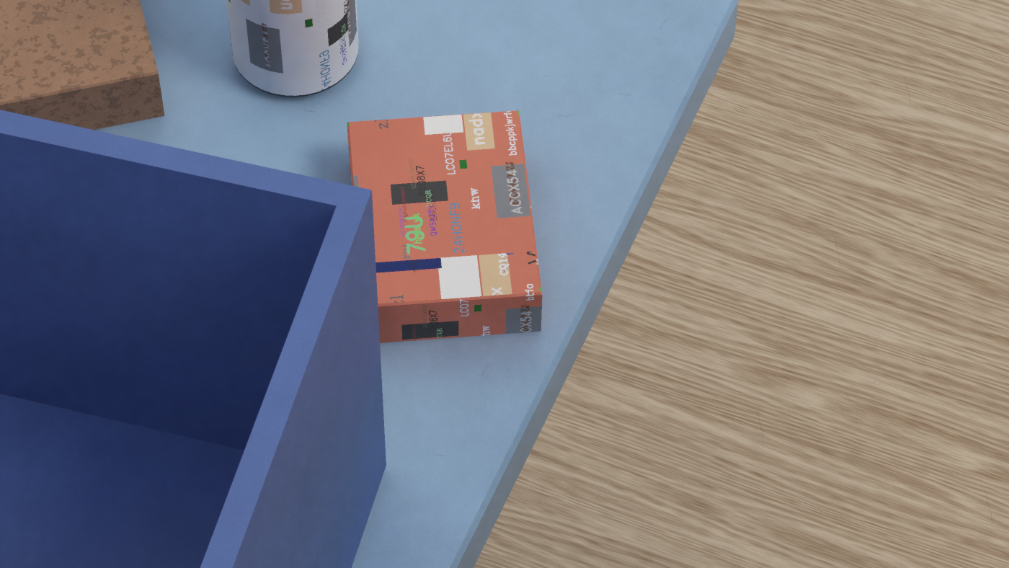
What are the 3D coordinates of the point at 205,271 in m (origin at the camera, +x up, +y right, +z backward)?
(0.004, -0.102, -0.930)

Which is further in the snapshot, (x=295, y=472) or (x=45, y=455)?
(x=45, y=455)

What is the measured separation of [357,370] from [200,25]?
0.275 m

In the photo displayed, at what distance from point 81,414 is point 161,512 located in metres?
0.055

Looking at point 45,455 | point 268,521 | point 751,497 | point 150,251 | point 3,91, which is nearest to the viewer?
point 268,521

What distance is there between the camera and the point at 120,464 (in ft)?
3.335

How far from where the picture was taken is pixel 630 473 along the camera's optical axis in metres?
1.907

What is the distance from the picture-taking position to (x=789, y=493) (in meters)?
1.898

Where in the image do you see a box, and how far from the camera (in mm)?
(450, 225), 1056 mm

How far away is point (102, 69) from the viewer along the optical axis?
3.599 feet

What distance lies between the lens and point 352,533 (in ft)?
3.223

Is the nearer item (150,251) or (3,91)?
(150,251)

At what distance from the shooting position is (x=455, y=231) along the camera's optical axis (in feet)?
3.457

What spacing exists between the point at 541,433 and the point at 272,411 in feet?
3.607

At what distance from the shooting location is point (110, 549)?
3.265 ft

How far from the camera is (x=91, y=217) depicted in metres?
0.921

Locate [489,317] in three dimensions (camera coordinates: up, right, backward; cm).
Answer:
(-1.3, -0.6, -104.7)

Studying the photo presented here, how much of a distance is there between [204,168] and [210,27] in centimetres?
27.2
